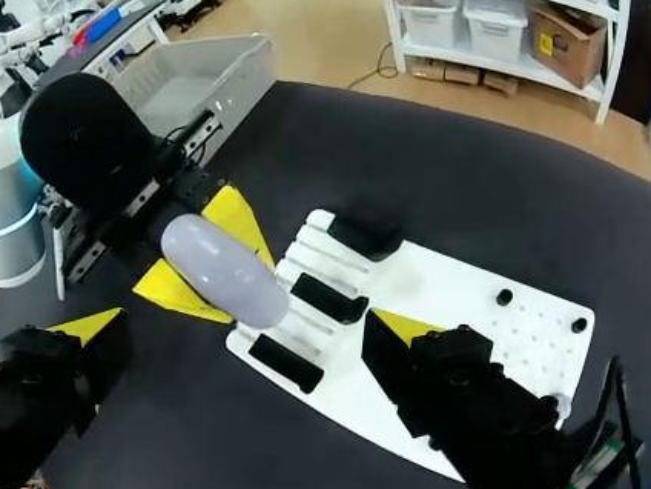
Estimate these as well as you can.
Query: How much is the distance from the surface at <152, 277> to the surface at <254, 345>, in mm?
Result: 136 mm
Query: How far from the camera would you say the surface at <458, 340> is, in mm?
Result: 79 mm
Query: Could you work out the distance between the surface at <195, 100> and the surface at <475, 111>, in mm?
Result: 1284 mm
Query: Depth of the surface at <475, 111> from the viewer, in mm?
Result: 1305 mm
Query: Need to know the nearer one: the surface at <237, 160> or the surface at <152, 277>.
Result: the surface at <152, 277>
